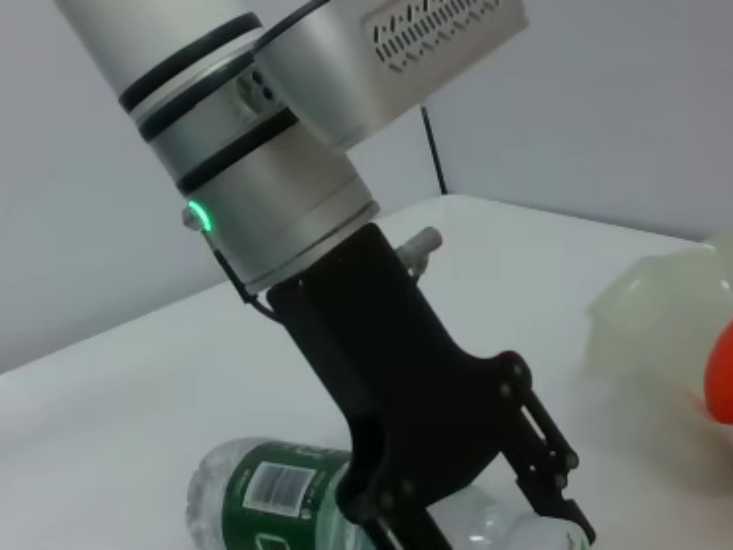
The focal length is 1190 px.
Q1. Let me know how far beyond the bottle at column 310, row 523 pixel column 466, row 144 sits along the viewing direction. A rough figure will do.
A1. Roughly 50 cm farther from the camera.

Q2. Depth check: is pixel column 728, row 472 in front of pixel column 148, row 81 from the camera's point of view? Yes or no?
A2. no

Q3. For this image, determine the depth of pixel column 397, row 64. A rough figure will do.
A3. I'd estimate 35 cm.

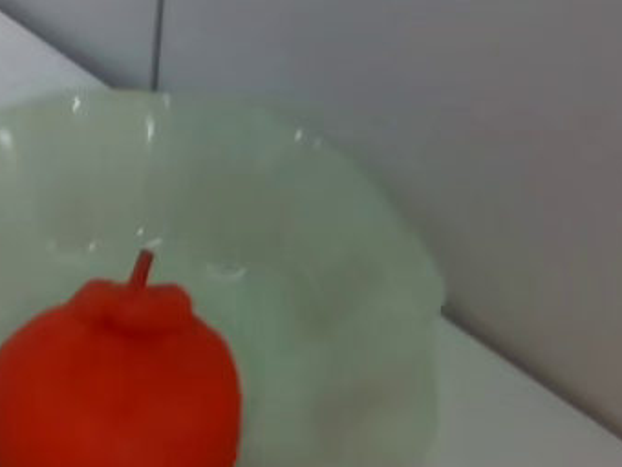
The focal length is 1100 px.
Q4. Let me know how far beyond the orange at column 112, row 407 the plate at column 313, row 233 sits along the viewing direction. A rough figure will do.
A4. Roughly 10 cm farther from the camera.

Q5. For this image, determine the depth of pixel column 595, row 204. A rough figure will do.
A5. I'd estimate 40 cm.

